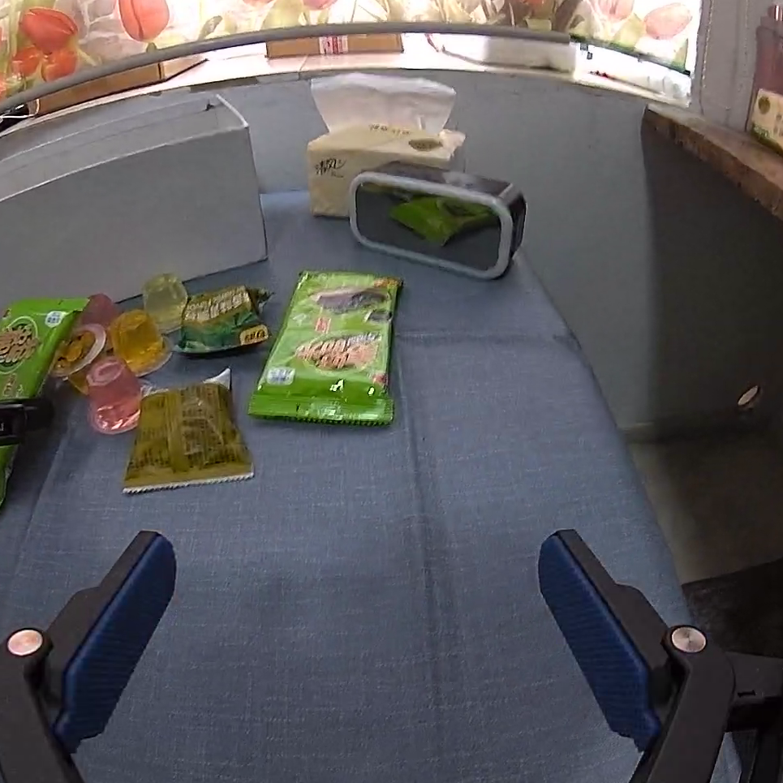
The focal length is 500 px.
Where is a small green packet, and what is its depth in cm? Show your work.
Position in the image: (327, 364)
Edges: (274, 343), (389, 350)
Apparent size = sqrt((389 - 274)^2 + (350 - 343)^2) = 115 px
Actual size: about 7.1 cm
Depth = focal length * actual size / apparent size = 500 * 7.1 / 115 = 30.9 cm
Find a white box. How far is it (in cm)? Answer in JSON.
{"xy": [147, 192], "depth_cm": 33.3}
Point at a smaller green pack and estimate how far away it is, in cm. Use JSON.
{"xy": [219, 320], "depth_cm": 32.3}
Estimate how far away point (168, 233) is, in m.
0.36
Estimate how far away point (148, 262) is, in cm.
37.1
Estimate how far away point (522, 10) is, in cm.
46.6
